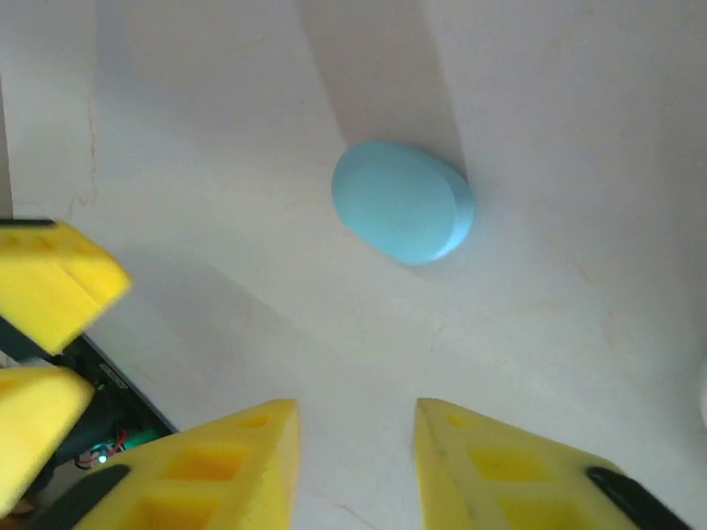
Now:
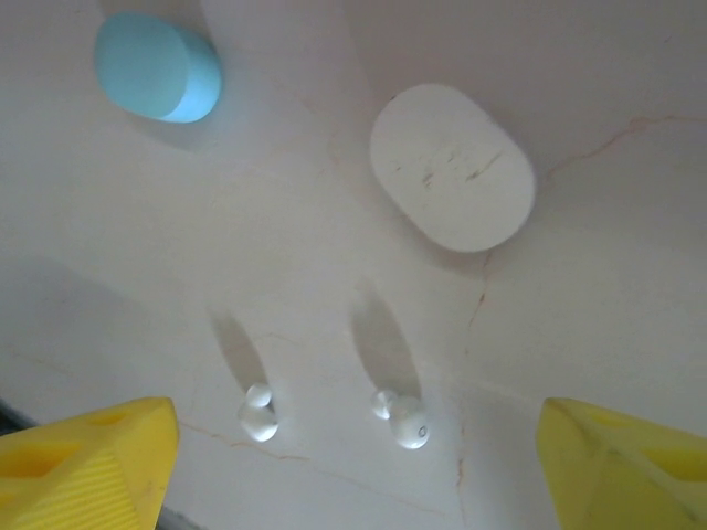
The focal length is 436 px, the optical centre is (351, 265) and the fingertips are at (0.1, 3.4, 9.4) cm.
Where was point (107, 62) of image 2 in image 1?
[345, 193]
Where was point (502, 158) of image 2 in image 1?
out of view
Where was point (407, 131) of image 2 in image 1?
out of view
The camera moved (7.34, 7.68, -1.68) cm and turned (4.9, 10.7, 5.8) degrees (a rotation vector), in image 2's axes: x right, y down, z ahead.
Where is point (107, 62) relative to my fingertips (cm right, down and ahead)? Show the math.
In image 1: (345, 193)
Lens distortion: small
With the camera's turn undone = (345, 193) rotated by (-4.9, -10.7, -5.8) degrees = (257, 235)
Shift in y = 235 - 62 = 173 px
Pixels from centre = 235 - 265 = -30 px
Depth = (focal length * move down - pixels from centre * move ahead) / shift = (436 * 7.68 - (-30) * (-1.68)) / 173 = (3348.48 - 50.4) / 173 = 3298.08 / 173 = 19.1 cm
Right of the camera ~ -10.8 cm
Down from the camera ~ -9.0 cm
From the fingertips = (right, down, depth) - fingertips = (-10.8, -9.0, 19.1) - (0.1, 3.4, 9.4) = (-10.9, -12.4, 9.7) cm
Between the fingers? no
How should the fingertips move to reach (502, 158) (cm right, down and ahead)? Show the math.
In image 1: out of view, so can't triangulate
Estimated depth ~ 13.0 cm
Right of the camera = (x - centre x) * depth / focal length = (502 - 351) * 13.0 / 436 = 4.5 cm
Down from the camera = (y - centre y) * depth / focal length = (158 - 265) * 13.0 / 436 = -3.2 cm
From the fingertips = (right, down, depth) - fingertips = (4.5, -3.2, 13.0) - (0.1, 3.4, 9.4) = (4.4, -6.6, 3.6) cm
Between the fingers? no
